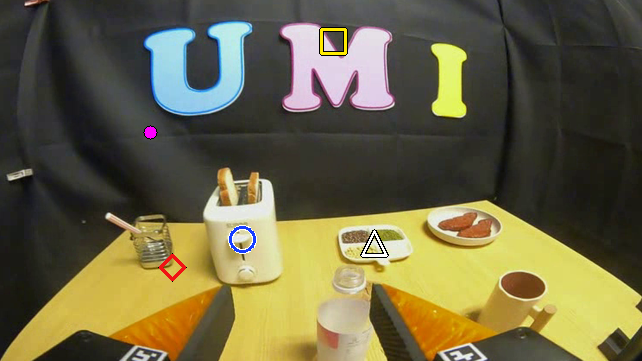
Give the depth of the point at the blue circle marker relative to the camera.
About 38.7cm.
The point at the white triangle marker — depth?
About 56.3cm.
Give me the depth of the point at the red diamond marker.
About 47.2cm.
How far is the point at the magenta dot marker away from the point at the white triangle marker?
About 63.5cm.
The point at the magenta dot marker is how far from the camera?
About 63.9cm.
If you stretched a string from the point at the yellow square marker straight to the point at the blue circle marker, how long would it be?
About 66.2cm.
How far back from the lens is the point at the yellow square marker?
About 71.9cm.
